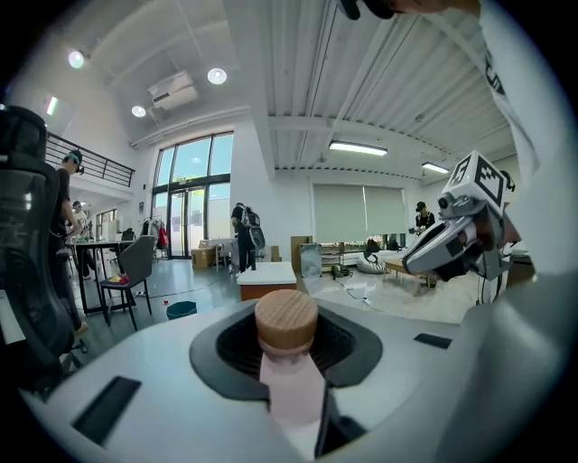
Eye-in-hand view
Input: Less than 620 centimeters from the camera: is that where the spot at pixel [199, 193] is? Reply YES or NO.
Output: YES
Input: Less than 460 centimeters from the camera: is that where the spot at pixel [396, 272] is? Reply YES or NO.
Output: YES
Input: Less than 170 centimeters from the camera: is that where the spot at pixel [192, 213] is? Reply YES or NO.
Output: NO
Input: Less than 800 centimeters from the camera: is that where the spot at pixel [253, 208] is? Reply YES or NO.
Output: YES
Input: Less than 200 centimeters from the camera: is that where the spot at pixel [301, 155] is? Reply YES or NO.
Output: NO
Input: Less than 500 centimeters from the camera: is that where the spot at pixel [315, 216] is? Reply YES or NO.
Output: YES
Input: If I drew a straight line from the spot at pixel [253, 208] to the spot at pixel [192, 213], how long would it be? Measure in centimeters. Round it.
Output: 225
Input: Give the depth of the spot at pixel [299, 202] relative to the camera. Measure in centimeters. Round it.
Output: 378
